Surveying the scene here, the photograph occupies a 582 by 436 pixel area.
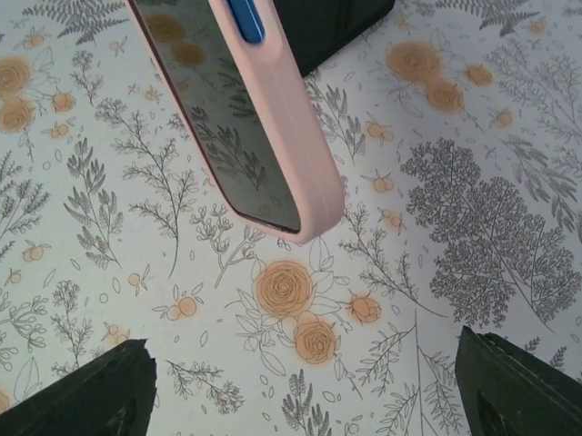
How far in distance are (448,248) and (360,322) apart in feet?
0.272

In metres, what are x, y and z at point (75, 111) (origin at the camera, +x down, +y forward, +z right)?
(-0.086, 0.319, -0.173)

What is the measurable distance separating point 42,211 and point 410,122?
0.287 metres

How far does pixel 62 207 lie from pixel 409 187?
25.7 cm

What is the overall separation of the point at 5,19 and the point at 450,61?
1.283 feet

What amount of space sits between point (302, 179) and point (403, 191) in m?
0.225

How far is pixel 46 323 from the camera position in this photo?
0.861ft

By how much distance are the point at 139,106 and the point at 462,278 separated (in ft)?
0.917

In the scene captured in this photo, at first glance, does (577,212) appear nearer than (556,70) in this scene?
Yes

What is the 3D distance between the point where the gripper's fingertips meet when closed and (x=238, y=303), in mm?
175

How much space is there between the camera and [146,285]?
26.9 centimetres

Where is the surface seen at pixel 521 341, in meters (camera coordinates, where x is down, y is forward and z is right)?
(0.082, 0.250, 0.153)

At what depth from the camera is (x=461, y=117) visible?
1.015 ft

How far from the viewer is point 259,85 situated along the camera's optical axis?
0.241 ft

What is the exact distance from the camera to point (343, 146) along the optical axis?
0.303 meters

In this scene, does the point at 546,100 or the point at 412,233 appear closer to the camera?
the point at 412,233

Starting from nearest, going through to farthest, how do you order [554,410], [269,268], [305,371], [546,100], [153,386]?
[554,410], [153,386], [305,371], [269,268], [546,100]

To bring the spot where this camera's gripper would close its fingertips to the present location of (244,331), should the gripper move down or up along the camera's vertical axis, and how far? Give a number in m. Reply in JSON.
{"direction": "down", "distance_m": 0.040}

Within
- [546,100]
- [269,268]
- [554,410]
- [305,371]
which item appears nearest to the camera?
[554,410]

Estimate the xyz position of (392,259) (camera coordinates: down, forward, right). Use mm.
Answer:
(29, 271, 71)

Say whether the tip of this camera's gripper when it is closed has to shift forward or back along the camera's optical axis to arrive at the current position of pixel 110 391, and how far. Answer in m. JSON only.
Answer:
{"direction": "back", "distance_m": 0.017}

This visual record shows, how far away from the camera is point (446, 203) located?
285 mm

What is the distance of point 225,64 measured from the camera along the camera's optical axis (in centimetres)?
8.1

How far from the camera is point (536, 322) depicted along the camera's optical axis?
25.4 centimetres

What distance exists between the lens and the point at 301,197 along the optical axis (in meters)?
0.081

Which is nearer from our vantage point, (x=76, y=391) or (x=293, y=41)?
(x=76, y=391)

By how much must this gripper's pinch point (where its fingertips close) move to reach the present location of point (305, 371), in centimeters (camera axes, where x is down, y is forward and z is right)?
(6.3, 15.4, 0.3)
